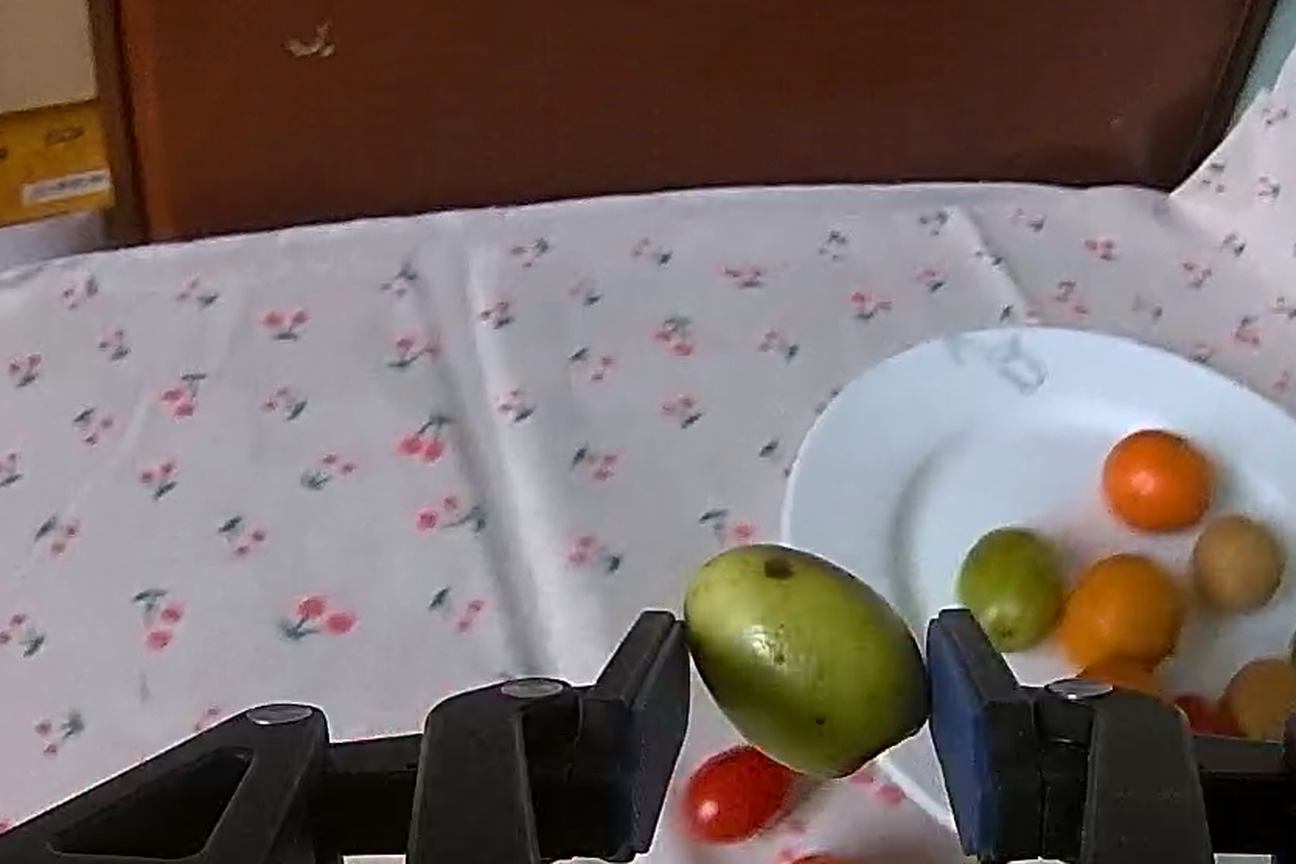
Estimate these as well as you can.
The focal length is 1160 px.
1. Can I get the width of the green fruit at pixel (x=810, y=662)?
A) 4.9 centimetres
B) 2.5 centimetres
B) 2.5 centimetres
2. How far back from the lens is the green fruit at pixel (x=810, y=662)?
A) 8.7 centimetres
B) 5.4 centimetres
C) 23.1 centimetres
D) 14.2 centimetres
D) 14.2 centimetres
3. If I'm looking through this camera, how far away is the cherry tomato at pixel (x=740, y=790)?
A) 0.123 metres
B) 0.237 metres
B) 0.237 metres
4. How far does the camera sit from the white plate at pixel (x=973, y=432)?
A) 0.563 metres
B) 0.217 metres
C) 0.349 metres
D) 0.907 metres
C) 0.349 metres
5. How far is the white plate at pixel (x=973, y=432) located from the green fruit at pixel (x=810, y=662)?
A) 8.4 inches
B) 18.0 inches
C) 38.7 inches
A) 8.4 inches
